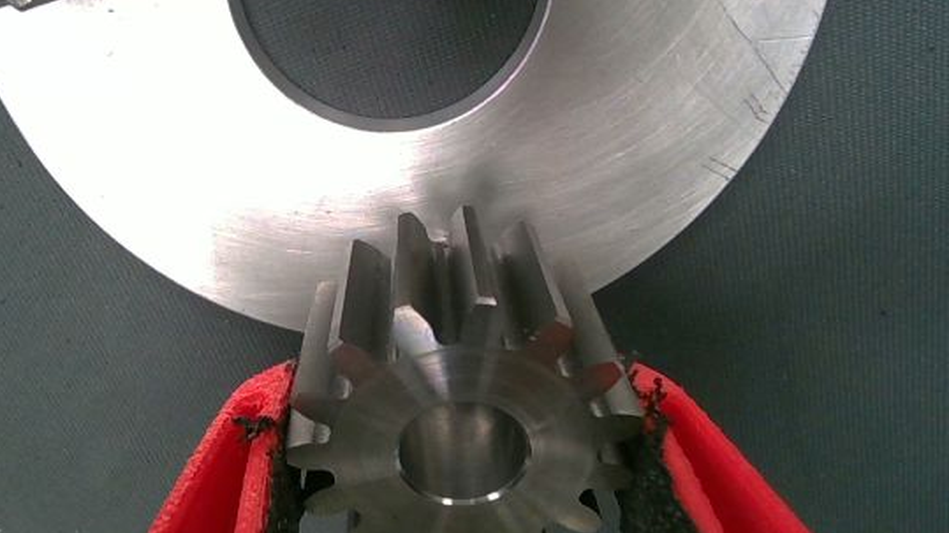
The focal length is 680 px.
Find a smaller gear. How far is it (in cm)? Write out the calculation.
Location: (462, 407)
Edges: (304, 351), (623, 438)
Size in pixels = √((623 − 304)² + (438 − 351)²) = 331 px
Actual size ≈ 3.9 cm
Depth = focal length × actual size ÷ size in pixels = 680 × 3.9 ÷ 331 = 8.0 cm
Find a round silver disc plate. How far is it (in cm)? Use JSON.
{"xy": [657, 64], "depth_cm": 10.7}
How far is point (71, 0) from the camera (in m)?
0.104
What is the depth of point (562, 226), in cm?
12.0
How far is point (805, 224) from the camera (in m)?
0.130
